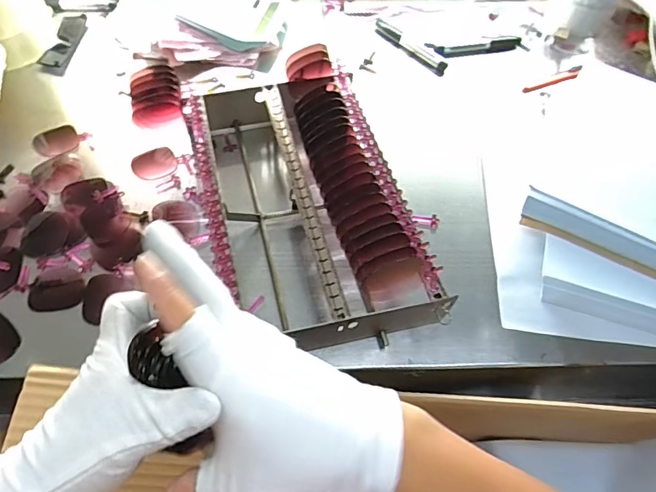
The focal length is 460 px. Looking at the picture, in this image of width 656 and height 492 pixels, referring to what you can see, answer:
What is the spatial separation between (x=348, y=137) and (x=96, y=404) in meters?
0.319

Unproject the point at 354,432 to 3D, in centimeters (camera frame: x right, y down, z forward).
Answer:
(1.2, 9.0, 22.5)

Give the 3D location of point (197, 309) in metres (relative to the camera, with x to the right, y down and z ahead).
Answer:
(-0.064, 0.031, 0.223)

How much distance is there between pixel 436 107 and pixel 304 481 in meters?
0.536

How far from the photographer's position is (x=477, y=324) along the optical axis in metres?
0.466

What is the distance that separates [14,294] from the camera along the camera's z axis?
437 mm

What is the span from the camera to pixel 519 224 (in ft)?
1.678

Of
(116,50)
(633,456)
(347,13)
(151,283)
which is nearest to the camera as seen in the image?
(151,283)

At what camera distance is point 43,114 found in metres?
0.581

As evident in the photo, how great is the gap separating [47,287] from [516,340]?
1.516ft

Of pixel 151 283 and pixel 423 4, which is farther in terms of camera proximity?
pixel 423 4

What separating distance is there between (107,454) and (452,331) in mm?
339

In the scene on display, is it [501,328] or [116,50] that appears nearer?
[501,328]

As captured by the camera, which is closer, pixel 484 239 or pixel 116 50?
pixel 484 239

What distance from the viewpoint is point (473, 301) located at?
0.480 meters

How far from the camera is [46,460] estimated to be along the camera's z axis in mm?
210

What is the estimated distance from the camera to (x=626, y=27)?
2.533 feet

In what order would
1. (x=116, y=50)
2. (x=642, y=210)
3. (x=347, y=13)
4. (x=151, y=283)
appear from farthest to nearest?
1. (x=347, y=13)
2. (x=116, y=50)
3. (x=642, y=210)
4. (x=151, y=283)

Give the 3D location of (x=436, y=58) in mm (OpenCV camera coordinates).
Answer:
(154, -270, 680)

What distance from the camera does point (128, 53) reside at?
647mm

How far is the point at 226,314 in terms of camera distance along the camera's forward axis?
0.777ft

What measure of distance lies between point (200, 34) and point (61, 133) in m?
0.232

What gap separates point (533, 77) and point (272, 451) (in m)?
0.648
